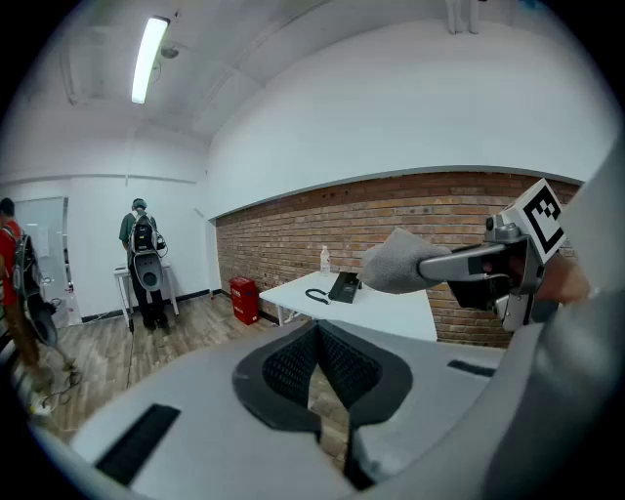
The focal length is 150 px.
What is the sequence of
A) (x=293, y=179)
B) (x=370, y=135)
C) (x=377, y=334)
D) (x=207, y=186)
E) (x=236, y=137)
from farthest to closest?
(x=207, y=186) → (x=236, y=137) → (x=293, y=179) → (x=370, y=135) → (x=377, y=334)

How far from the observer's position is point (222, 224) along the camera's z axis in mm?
2326

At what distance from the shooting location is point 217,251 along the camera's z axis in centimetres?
255.5

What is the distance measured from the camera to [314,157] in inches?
40.24

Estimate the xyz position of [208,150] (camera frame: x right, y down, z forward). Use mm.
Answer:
(-2185, -2039, 2320)

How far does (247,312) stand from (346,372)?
6.324 ft

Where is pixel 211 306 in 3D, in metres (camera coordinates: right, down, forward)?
(-1.688, 0.934, 2.046)

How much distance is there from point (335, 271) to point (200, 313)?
211.1 cm

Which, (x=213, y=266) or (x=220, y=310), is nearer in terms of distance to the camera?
(x=220, y=310)

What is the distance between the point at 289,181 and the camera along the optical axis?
3.888 feet

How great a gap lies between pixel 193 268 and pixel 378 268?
10.335ft

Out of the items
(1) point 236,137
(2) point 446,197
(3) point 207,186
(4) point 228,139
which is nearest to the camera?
(2) point 446,197

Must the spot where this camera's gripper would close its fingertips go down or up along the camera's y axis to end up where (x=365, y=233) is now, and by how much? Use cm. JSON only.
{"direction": "up", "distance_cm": 16.4}

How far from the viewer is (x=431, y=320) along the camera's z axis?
1.391 feet

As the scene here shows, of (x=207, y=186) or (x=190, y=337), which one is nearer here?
(x=190, y=337)

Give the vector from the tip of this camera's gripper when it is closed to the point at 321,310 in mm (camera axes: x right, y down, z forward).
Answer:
(23, 201, 479)

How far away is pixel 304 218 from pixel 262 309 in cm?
134.4

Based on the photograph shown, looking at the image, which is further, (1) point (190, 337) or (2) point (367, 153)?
(1) point (190, 337)

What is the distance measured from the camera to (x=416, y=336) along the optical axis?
36.2 centimetres

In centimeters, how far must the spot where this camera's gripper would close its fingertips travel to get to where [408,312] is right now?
58.1

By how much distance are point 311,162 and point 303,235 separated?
624 mm

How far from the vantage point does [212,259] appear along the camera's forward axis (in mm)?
2518

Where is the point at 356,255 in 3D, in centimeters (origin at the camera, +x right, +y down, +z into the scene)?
(31.4, 4.5, 106.3)

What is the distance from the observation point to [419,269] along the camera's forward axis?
6.44 inches

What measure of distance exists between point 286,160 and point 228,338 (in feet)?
6.324

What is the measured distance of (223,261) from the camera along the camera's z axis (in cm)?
241.9

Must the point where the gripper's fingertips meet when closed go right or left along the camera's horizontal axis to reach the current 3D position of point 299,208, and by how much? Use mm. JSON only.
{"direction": "left", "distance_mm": 147}
